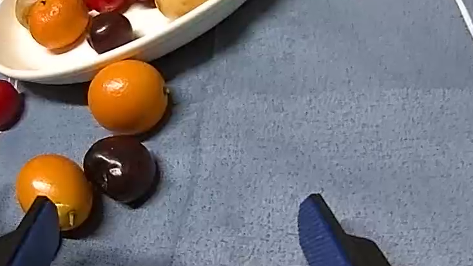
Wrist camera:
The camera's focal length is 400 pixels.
**width of the dark fruit located at (120, 165)? A rough figure will do. Spell it out.**
Three centimetres

